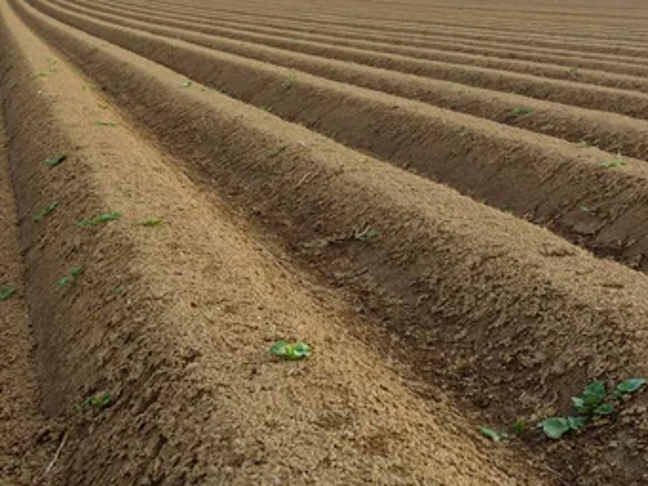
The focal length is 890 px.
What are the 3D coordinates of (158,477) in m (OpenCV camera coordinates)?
(-0.90, 1.28, 5.03)

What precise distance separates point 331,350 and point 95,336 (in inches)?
70.3

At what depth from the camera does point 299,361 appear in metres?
5.97

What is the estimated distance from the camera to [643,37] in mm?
28321

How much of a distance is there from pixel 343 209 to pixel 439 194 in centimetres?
111

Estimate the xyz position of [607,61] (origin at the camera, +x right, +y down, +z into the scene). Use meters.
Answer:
(6.89, -4.42, 21.03)

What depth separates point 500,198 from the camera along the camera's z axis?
10.9 meters

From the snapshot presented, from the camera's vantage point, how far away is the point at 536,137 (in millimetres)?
12223

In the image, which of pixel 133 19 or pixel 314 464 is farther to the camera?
pixel 133 19

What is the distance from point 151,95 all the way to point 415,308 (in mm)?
11847

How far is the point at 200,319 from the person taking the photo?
6.58m

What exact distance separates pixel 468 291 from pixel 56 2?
52059mm

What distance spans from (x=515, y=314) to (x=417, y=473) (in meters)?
2.51

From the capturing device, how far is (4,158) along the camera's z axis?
1427 centimetres

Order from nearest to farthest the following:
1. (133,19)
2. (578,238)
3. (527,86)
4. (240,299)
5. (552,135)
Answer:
(240,299)
(578,238)
(552,135)
(527,86)
(133,19)

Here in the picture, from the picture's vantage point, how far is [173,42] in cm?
2746

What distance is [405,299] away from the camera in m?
7.88

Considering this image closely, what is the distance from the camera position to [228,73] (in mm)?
21059

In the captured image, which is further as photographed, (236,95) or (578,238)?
(236,95)

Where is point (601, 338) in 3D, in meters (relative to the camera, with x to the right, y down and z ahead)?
(1.97, 0.69, 6.21)

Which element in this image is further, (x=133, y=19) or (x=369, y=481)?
(x=133, y=19)

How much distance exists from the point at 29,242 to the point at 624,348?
6.58 meters

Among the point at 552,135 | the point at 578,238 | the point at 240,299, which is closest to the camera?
the point at 240,299
